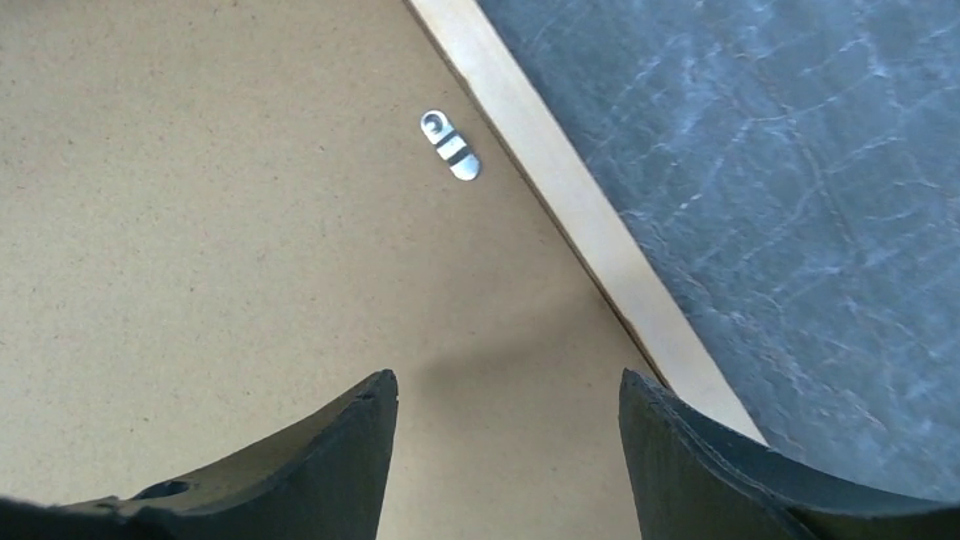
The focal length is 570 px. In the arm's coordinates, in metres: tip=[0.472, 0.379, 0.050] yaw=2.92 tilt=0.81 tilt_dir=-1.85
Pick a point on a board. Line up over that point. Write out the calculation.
Board: at (196, 236)
Spot straight below the gripper: (502, 364)
Error right in the image ≈ -0.092 m
Error up in the image ≈ 0.040 m
Image right, in the arm's axes = (cos(yaw), sin(yaw)) = (cos(2.92), sin(2.92)) = (-0.976, 0.220)
Image up, in the arm's axes = (-sin(yaw), cos(yaw)) = (-0.220, -0.976)
Move = error right * image right + error up * image up = -0.092 * (-0.976, 0.220) + 0.040 * (-0.220, -0.976) = (0.081, -0.059) m
Target = tip + move = (0.472, 0.379) + (0.081, -0.059) = (0.553, 0.320) m
Distance to move = sqrt(0.081^2 + (-0.059)^2) = 0.100 m
Lined up before moving (within 0.02 m)? 0.100 >= 0.02, so no
